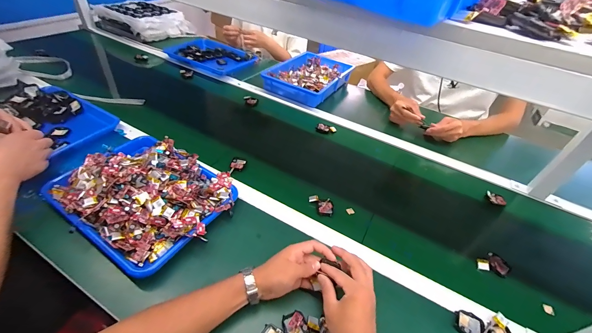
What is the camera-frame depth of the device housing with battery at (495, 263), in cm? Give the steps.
Edges: (477, 259), (510, 270)
Physical size across the line of sight ≈ 7.4 cm
Apparent size = √((510 − 477)² + (270 − 259)²) = 35 px
Focal length ≈ 270 px
Depth = focal length × physical size / apparent size = 270 × 7.4 / 35 = 57.1 cm
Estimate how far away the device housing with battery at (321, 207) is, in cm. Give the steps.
Edges: (308, 202), (332, 202)
Physical size across the line of sight ≈ 5.5 cm
Apparent size = 332 − 308 = 24 px
Depth = focal length × physical size / apparent size = 270 × 5.5 / 24 = 61.9 cm
